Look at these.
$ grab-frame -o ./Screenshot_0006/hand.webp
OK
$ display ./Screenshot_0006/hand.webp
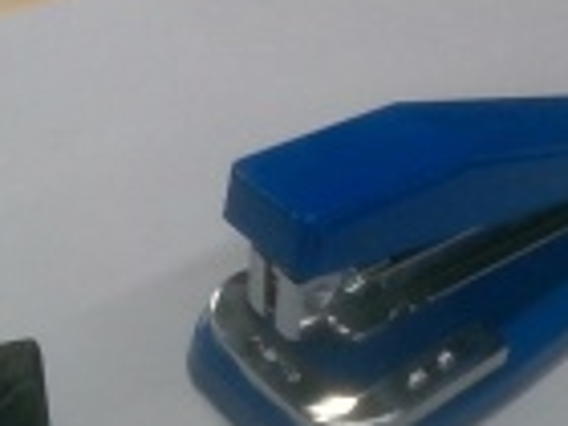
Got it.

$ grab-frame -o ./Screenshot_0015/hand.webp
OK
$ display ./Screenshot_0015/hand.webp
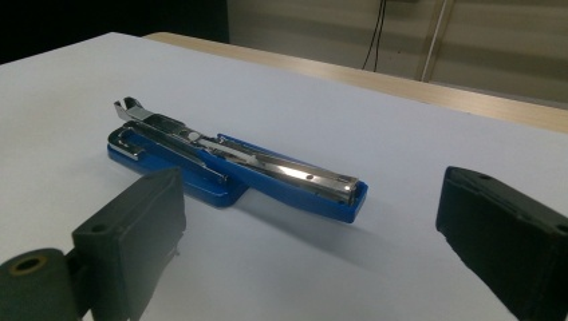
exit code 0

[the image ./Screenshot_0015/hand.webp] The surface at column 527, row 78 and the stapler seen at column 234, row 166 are 138.7 cm apart.
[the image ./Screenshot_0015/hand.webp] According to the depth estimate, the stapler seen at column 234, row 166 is 18.7 cm from the camera.
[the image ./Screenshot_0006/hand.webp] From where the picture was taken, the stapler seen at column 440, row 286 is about 18.0 cm away.
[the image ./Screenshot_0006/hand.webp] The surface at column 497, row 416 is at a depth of 18.3 cm.
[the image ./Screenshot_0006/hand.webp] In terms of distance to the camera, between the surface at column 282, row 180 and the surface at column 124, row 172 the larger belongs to the surface at column 124, row 172.
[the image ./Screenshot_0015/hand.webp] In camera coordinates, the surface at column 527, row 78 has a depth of 112.0 cm.
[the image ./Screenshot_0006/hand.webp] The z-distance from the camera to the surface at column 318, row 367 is 17.0 cm.
